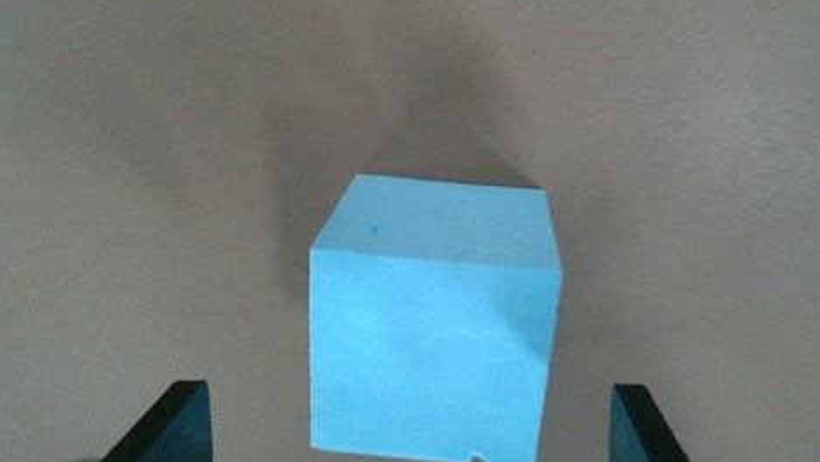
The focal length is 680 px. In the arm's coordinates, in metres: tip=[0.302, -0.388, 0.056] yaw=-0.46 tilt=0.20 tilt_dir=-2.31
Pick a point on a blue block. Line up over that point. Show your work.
Blue block: pixel (434, 325)
Going straight down, the gripper lands at: (414, 402)
Error right in the image ≈ 0.006 m
Error up in the image ≈ 0.022 m
Image right, in the arm's axes = (cos(yaw), sin(yaw)) = (cos(-0.46), sin(-0.46)) = (0.896, -0.444)
Image up, in the arm's axes = (-sin(yaw), cos(yaw)) = (0.444, 0.896)
Move = error right · image right + error up · image up = 0.006 · (0.896, -0.444) + 0.022 · (0.444, 0.896) = (0.015, 0.017) m
Goal = tip + move = (0.302, -0.388) + (0.015, 0.017) = (0.317, -0.371) m
Distance to move = √(0.015² + 0.017²) = 0.023 m
Lined up before the move (within 0.02 m)? 0.023 ≥ 0.02, so no
